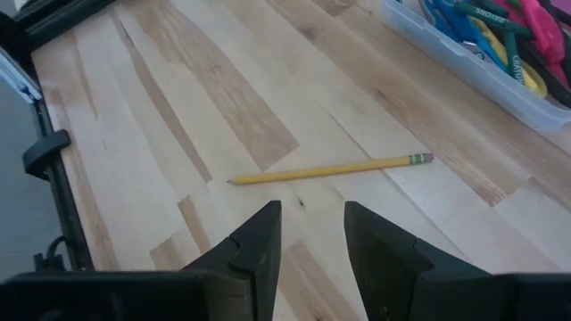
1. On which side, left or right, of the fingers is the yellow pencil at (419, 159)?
right
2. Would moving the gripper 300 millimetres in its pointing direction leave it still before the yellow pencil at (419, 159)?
No
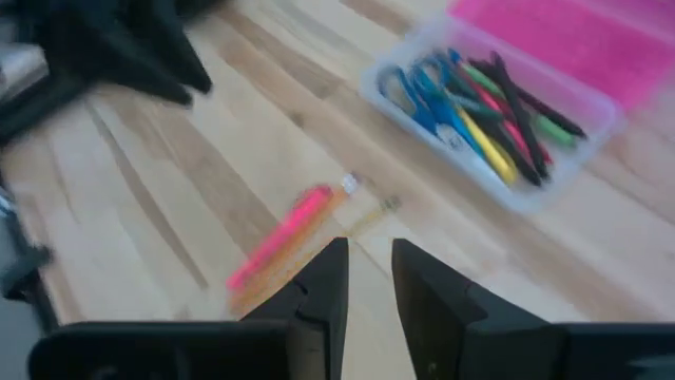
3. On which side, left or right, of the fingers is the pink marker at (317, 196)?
left
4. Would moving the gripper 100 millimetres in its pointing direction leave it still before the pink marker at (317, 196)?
Yes
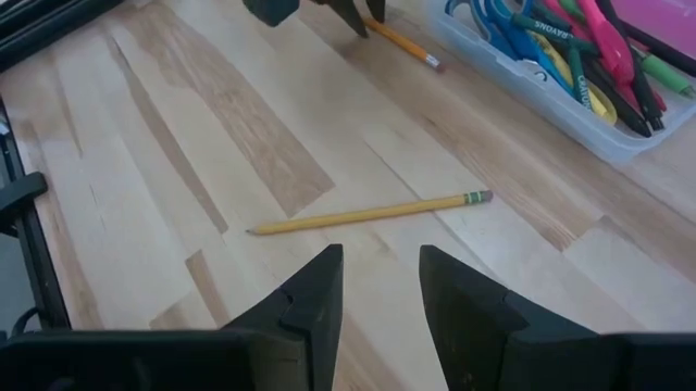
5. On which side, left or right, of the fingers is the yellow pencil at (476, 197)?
right
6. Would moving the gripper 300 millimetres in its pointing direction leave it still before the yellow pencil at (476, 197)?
No
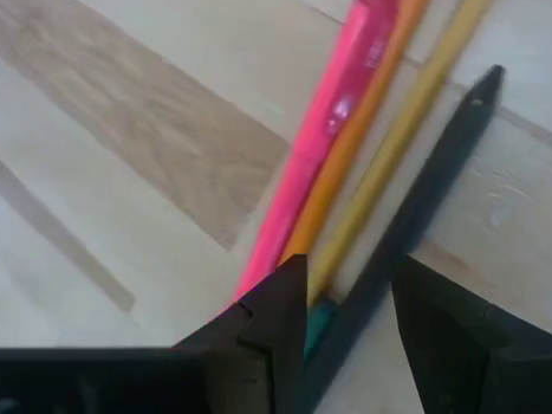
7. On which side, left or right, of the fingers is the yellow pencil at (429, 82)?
right
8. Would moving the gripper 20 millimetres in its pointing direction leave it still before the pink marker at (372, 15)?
Yes
